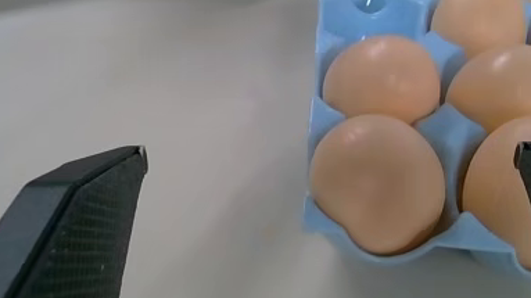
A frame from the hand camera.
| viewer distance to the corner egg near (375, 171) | 15.8 centimetres. |
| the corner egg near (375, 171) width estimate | 4.2 centimetres. |
